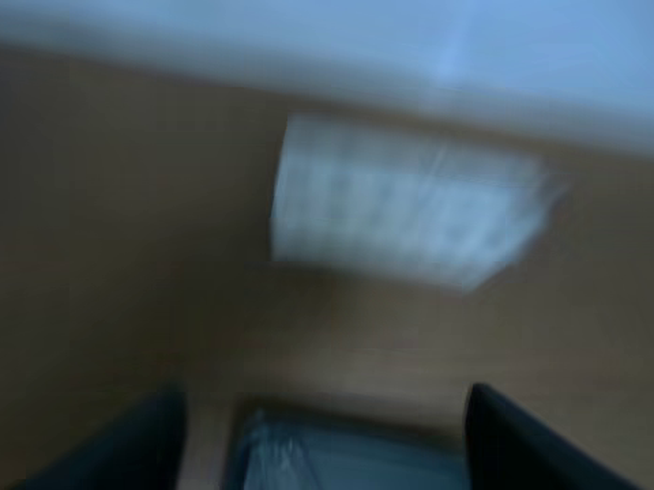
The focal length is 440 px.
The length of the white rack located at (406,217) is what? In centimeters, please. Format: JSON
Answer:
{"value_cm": 26.3}
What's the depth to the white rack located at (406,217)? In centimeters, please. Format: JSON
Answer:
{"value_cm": 42.0}
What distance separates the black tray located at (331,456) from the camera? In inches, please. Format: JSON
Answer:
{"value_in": 13.3}
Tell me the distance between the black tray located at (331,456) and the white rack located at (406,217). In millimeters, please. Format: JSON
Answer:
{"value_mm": 219}
